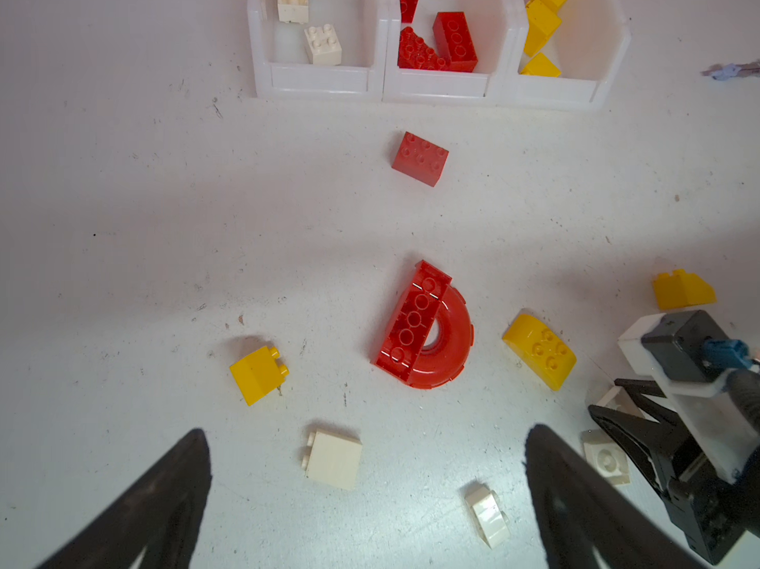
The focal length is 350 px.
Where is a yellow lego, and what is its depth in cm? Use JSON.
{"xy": [531, 340], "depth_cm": 31.1}
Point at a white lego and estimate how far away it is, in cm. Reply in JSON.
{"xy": [331, 462], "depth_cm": 26.7}
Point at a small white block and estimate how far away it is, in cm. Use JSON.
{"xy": [493, 527], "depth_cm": 27.0}
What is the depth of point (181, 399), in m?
0.279
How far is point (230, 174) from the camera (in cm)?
33.2
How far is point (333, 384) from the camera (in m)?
0.296
